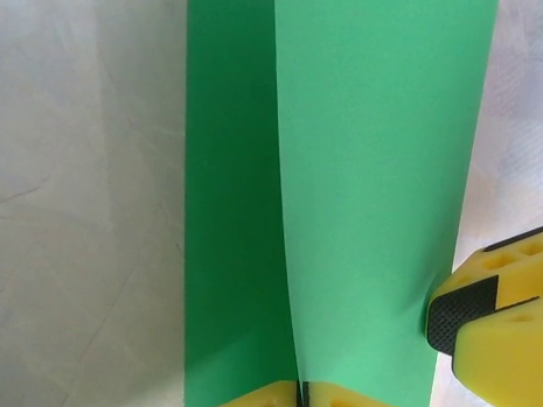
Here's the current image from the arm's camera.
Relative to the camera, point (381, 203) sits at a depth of 3.7in.
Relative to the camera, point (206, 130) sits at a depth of 3.2in.
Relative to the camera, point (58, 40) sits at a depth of 2.7in.
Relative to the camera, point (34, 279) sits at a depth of 2.9in.
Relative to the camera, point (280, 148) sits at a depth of 3.0in.
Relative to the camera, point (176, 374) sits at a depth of 3.8in.
